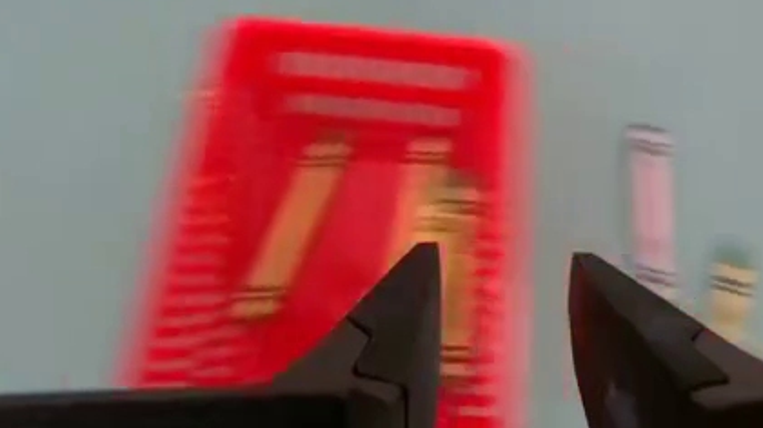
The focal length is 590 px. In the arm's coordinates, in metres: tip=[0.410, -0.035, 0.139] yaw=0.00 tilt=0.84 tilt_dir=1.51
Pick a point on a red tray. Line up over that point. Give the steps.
Red tray: pixel (347, 220)
Going straight down, the gripper lands at: (460, 377)
Error right in the image ≈ -0.047 m
Error up in the image ≈ 0.068 m
Image right, in the arm's axes = (cos(yaw), sin(yaw)) = (cos(0.00), sin(0.00)) = (1.000, 0.000)
Image up, in the arm's axes = (-sin(yaw), cos(yaw)) = (0.000, 1.000)
Move = error right · image right + error up · image up = -0.047 · (1.000, 0.000) + 0.068 · (0.000, 1.000) = (-0.047, 0.068) m
Target = tip + move = (0.410, -0.035) + (-0.047, 0.068) = (0.363, 0.033) m
Distance to move = √((-0.047)² + 0.068²) = 0.083 m
Lined up before moving (within 0.02 m)? 0.083 ≥ 0.02, so no
